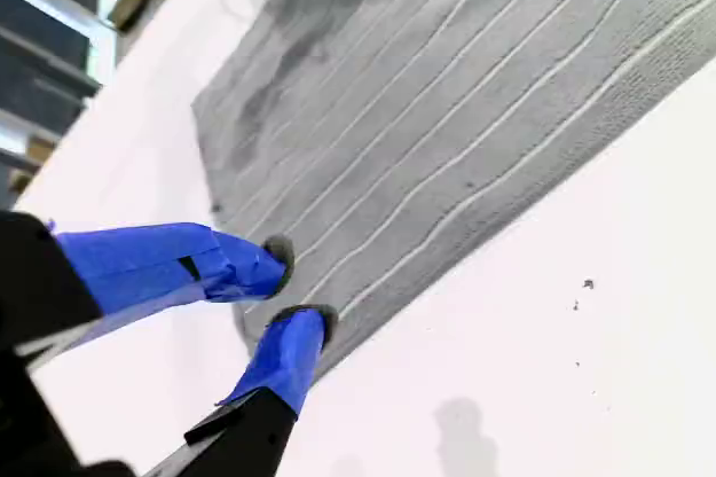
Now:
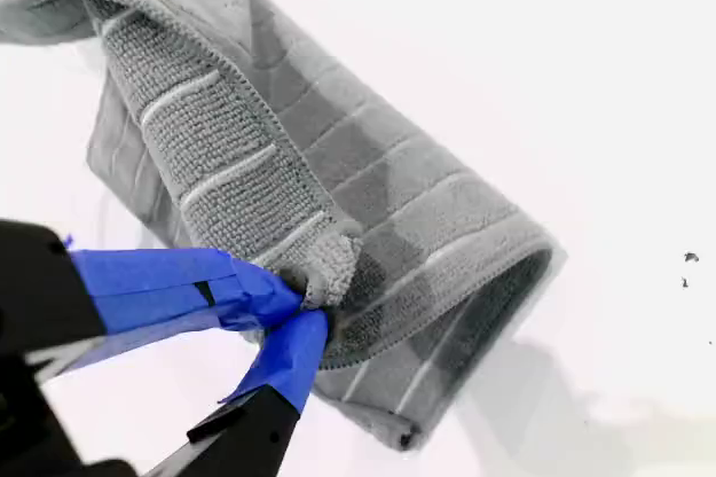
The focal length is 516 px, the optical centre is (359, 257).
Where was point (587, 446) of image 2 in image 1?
[423, 407]
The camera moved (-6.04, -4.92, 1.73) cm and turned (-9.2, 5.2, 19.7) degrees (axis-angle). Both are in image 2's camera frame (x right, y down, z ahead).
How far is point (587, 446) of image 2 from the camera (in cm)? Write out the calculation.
Match in image 1: (423, 407)
Lens distortion: small
Without the rotation = (423, 407) rotated by (9.2, -5.2, -19.7) degrees = (407, 300)
Disparity in x = 407 - 587 = -180 px
Pixels from centre = 407 - 359 = 48 px
Depth = (focal length × move right - pixels from centre × move ahead) / disparity = (516 × (-6.04) - 48 × 1.73) / (-180) = (-3116.64 - 83.04) / (-180) = -3199.68 / (-180) = 17.8 cm
